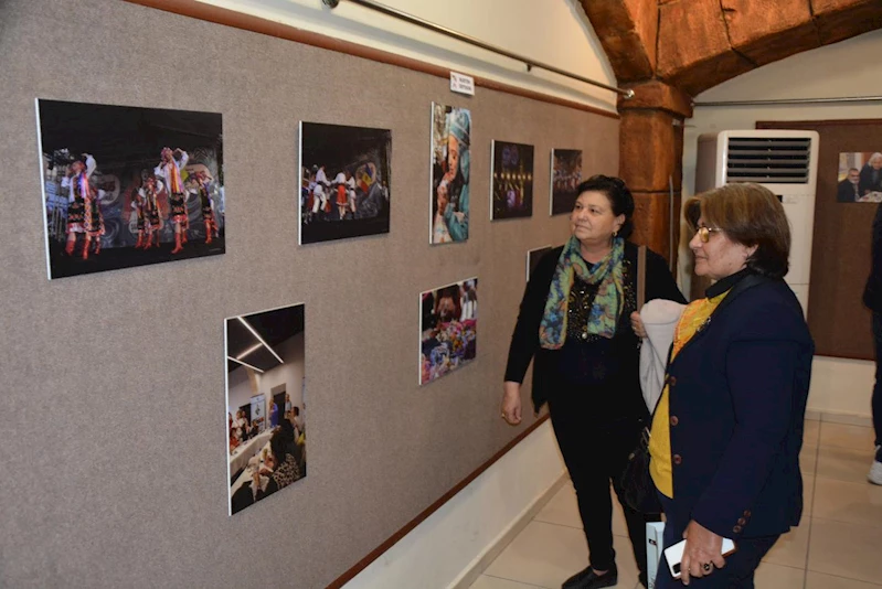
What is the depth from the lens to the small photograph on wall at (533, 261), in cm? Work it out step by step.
Edges: (550, 245), (525, 280)
Real span across the line of sight ≈ 17.8 cm
Span in the image = sqrt((550 - 525)^2 + (280 - 245)^2) = 43 px
Focal length ≈ 790 px
Depth = focal length * real span / span in the image = 790 * 17.8 / 43 = 327.0 cm
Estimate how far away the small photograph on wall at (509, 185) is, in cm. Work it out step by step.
Edges: (512, 141), (511, 220)
Real span across the line of sight ≈ 29.6 cm
Span in the image = sqrt((512 - 511)^2 + (220 - 141)^2) = 79 px
Depth = focal length * real span / span in the image = 790 * 29.6 / 79 = 296.0 cm
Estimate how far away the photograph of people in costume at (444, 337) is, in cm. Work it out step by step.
Edges: (477, 278), (420, 384)
Real span across the line of sight ≈ 39.6 cm
Span in the image = sqrt((477 - 420)^2 + (384 - 278)^2) = 120 px
Depth = focal length * real span / span in the image = 790 * 39.6 / 120 = 260.7 cm
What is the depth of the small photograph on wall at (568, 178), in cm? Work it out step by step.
Edges: (567, 148), (564, 214)
Real span across the line of sight ≈ 29.6 cm
Span in the image = sqrt((567 - 564)^2 + (214 - 148)^2) = 66 px
Depth = focal length * real span / span in the image = 790 * 29.6 / 66 = 354.3 cm
